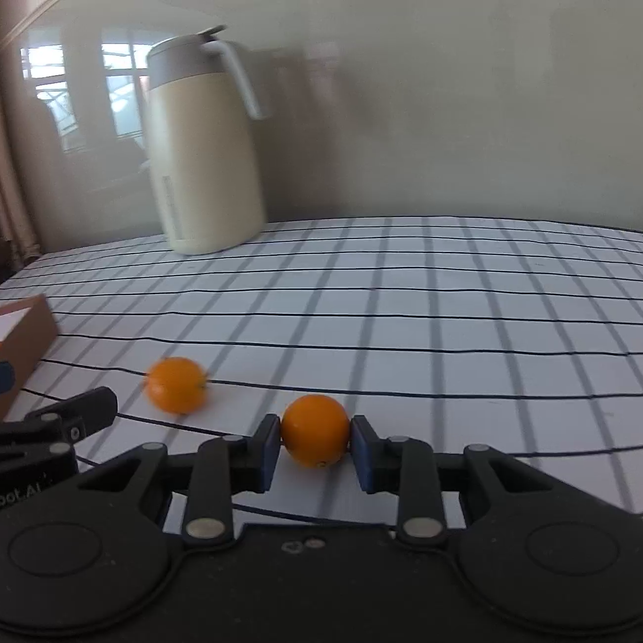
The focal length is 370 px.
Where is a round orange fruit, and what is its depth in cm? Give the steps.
Pixel: (314, 425)
Edge pixels: (312, 466), (317, 394)
Apparent size = √((317 - 312)² + (466 - 394)²) = 72 px
Real size ≈ 2.8 cm
Depth = focal length × real size / apparent size = 370 × 2.8 / 72 = 14.4 cm
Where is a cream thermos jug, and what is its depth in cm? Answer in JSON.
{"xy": [202, 157], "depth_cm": 36.1}
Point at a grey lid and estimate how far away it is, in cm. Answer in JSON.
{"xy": [174, 59], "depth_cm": 29.8}
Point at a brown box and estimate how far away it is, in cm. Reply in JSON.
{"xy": [31, 336], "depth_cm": 26.5}
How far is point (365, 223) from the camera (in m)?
0.435
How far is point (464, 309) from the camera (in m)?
0.256
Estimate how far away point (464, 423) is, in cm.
17.2
